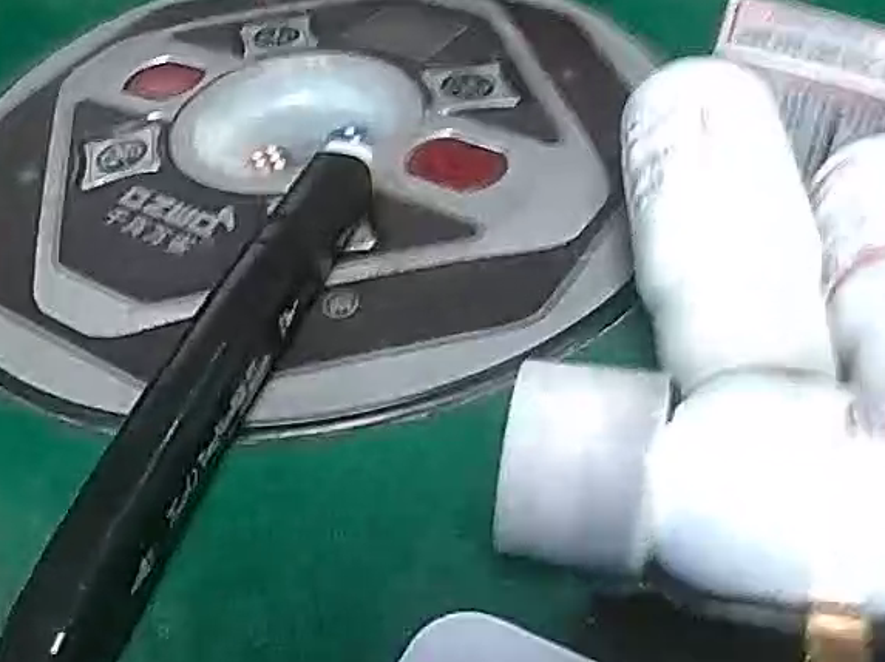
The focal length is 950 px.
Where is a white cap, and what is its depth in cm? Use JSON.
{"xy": [578, 428], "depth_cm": 12.9}
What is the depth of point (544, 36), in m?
0.252
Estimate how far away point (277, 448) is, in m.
0.159
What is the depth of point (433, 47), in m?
0.244
